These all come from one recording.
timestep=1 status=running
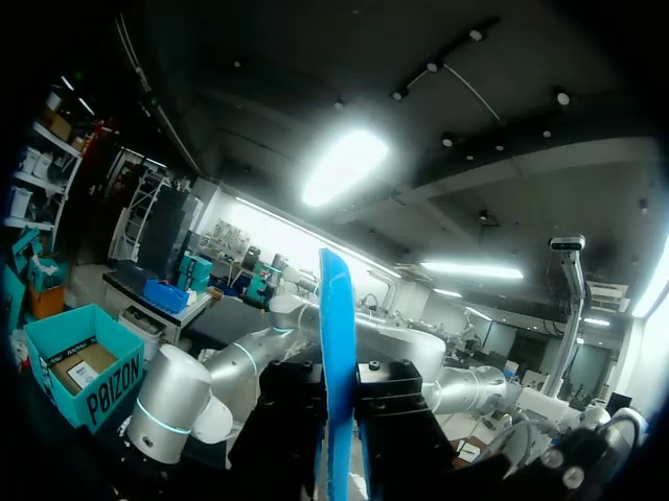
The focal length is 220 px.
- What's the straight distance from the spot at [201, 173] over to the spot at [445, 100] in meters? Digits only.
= 5.46
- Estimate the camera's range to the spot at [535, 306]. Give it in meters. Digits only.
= 3.84
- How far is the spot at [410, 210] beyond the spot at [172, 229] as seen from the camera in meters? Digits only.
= 2.31
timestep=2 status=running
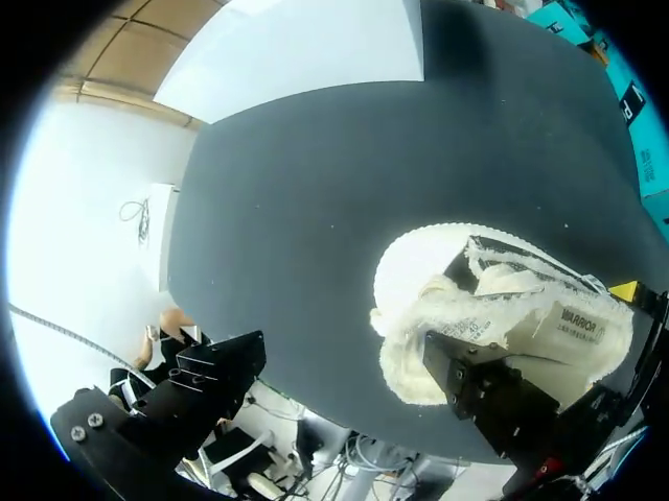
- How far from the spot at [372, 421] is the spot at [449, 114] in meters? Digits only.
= 0.33
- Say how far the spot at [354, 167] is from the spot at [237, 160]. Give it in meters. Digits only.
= 0.18
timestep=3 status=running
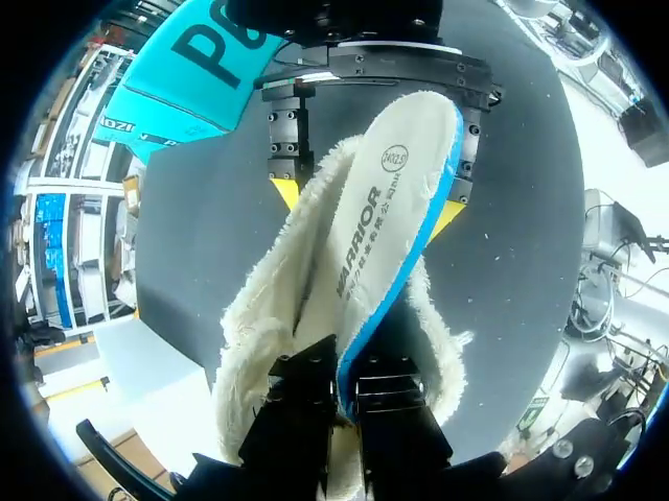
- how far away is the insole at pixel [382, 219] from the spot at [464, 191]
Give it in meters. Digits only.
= 0.05
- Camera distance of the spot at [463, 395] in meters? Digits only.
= 0.15
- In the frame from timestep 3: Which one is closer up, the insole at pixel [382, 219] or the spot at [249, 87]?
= insole at pixel [382, 219]
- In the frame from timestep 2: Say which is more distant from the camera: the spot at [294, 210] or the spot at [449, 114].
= spot at [294, 210]
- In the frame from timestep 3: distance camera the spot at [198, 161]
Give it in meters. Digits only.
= 0.21
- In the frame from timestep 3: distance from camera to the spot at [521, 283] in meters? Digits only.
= 0.13
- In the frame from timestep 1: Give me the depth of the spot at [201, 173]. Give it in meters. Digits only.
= 4.36
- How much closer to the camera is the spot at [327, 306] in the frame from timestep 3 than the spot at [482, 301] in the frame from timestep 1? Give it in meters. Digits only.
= 4.74
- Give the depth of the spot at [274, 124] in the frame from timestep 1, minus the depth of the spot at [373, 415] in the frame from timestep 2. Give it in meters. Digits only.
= 2.46
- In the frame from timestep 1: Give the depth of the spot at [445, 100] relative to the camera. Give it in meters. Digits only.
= 1.34
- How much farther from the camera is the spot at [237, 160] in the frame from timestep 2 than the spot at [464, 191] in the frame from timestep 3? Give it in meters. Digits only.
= 0.16
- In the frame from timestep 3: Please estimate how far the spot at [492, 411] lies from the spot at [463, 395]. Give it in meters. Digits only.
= 0.05
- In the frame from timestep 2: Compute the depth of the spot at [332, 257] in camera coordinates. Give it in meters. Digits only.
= 0.21
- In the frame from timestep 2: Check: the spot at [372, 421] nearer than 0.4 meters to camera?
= yep
